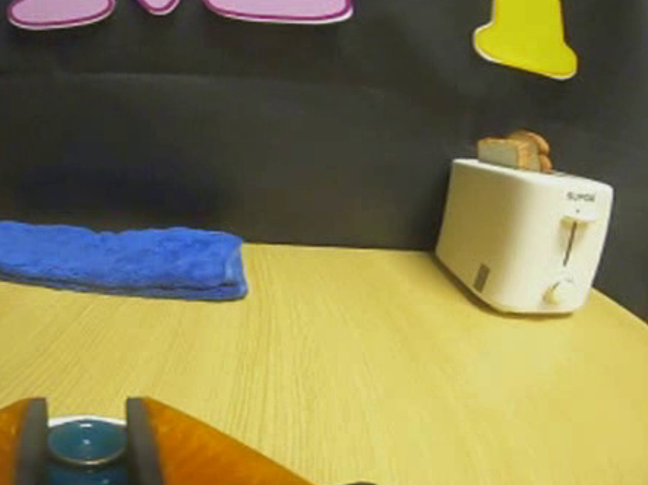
the tabletop @ <389, 384> / the lid @ <87, 471> distance: 22.9 centimetres
farther from camera (the tabletop @ <389, 384> vs the lid @ <87, 471>): The tabletop
depth of point <47, 387>: 20.7 centimetres
foreground pick, point <176, 65> vs point <326, 263>: Point <176, 65>
point <303, 173> depth value: 51.3 centimetres
depth of point <297, 203>: 52.9 centimetres
depth reading for point <382, 88>: 48.7 centimetres
